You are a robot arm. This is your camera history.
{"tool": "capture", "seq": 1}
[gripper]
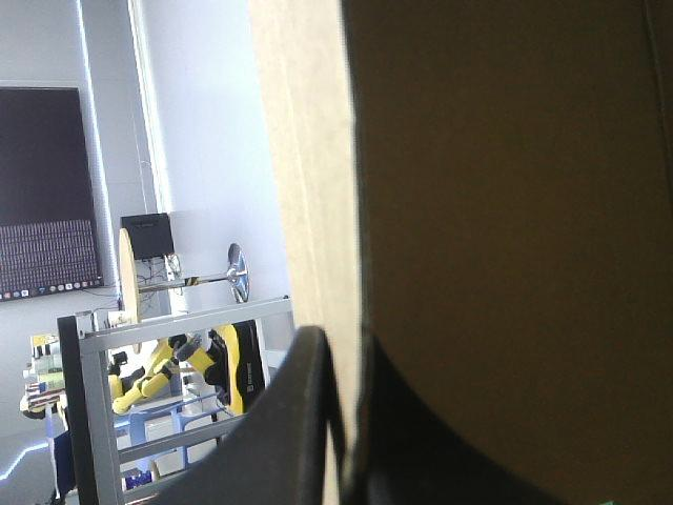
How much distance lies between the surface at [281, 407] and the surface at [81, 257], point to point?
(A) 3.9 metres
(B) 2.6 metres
(A) 3.9 metres
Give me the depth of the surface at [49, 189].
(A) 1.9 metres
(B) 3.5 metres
(B) 3.5 metres
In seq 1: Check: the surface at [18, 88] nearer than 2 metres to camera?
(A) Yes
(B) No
(B) No
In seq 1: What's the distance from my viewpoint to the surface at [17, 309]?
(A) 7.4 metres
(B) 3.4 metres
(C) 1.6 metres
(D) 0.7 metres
(B) 3.4 metres
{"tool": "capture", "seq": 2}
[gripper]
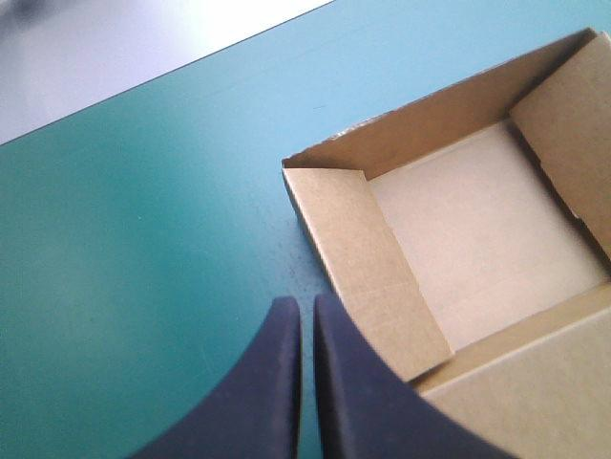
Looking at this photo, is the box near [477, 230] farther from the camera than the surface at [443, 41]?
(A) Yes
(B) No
(B) No
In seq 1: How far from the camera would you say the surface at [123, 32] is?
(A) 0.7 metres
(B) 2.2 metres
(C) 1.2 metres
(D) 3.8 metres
(D) 3.8 metres
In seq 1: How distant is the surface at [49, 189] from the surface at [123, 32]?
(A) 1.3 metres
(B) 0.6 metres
(A) 1.3 metres
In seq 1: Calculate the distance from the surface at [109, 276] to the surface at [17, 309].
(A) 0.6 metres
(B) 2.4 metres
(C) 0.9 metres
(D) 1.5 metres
(A) 0.6 metres
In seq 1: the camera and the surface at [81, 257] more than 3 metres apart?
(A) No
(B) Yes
(B) Yes
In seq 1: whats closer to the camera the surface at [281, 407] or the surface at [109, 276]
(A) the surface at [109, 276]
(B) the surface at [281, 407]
(B) the surface at [281, 407]
